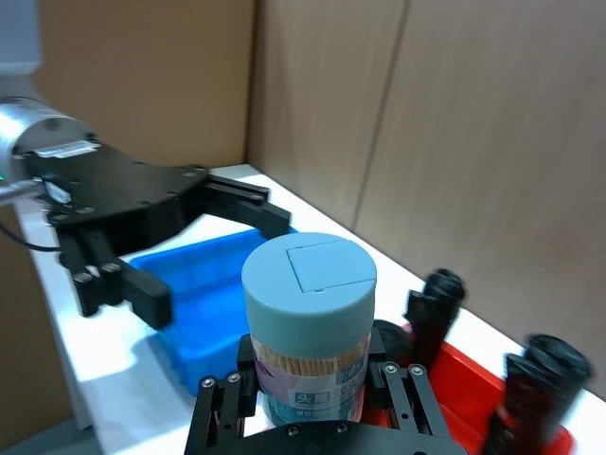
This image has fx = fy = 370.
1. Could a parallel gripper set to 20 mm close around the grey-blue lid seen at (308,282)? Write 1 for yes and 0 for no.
0
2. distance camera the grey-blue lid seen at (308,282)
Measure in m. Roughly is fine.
0.12
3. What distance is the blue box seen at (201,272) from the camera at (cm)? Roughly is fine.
51
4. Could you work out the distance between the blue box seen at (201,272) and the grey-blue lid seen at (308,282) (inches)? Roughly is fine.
16
